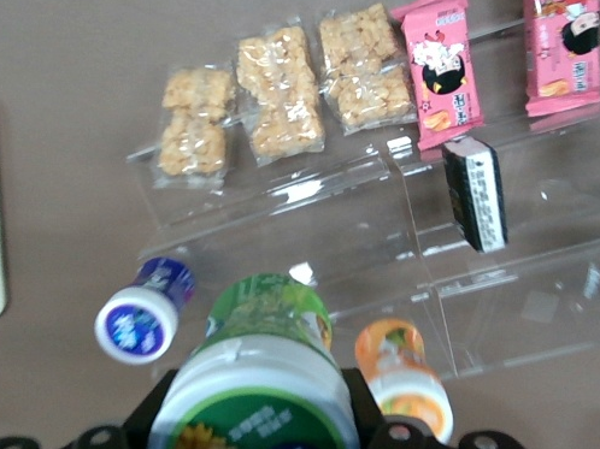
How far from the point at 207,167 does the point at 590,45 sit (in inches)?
12.88

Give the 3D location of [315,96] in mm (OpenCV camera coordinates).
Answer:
(13, -111, 405)

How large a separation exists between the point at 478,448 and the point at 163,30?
44.0 cm

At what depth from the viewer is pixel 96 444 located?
0.333 feet

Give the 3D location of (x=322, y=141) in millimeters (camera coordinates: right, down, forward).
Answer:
(19, -72, 401)

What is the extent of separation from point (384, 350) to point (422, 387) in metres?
0.044

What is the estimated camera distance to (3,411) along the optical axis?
0.571m

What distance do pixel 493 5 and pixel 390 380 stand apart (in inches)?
13.57

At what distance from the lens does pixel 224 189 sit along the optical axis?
0.476m

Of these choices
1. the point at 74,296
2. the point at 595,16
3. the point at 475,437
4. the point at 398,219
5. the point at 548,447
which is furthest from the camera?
the point at 548,447

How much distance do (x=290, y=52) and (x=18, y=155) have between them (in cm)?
30.3

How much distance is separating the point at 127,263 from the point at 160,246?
44 millimetres

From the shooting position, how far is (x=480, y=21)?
42.1 cm

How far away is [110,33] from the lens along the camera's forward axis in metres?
0.436

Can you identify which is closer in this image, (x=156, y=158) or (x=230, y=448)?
(x=230, y=448)

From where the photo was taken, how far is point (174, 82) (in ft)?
1.396

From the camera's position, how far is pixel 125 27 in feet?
1.425

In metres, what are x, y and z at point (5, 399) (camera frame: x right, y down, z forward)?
(-0.365, 0.216, 0.566)

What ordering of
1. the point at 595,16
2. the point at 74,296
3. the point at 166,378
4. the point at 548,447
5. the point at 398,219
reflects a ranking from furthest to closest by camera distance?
the point at 548,447, the point at 74,296, the point at 398,219, the point at 595,16, the point at 166,378

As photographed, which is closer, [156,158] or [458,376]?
[156,158]

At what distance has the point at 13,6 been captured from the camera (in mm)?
433

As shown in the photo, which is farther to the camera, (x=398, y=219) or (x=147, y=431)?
(x=398, y=219)

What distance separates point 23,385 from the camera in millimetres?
559
